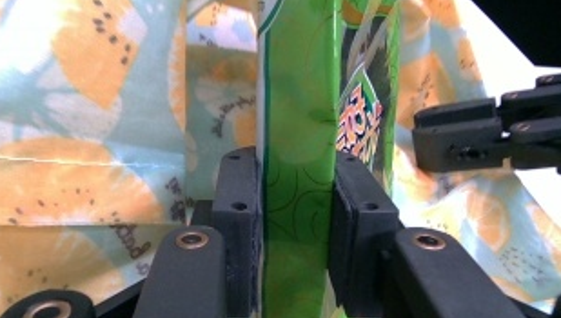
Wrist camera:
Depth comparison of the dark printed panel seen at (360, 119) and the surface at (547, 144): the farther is the surface at (547, 144).
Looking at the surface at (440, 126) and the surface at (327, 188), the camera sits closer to the surface at (327, 188).
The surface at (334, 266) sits 9.1 cm from the camera.
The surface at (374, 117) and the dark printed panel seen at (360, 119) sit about 1.6 cm from each other.
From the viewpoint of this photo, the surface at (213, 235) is 7.3 cm away.
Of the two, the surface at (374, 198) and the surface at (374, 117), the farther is the surface at (374, 117).
